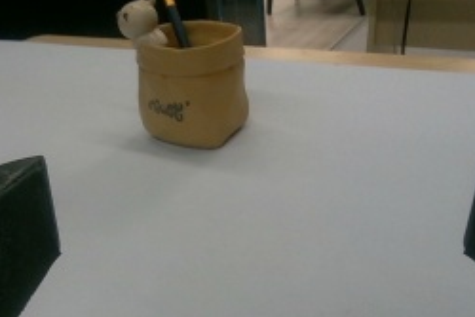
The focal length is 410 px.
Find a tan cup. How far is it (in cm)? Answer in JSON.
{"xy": [194, 99], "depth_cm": 28.7}
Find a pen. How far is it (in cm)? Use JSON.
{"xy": [177, 23], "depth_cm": 31.1}
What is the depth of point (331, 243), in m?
0.213
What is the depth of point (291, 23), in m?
3.142
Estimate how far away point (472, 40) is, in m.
1.378
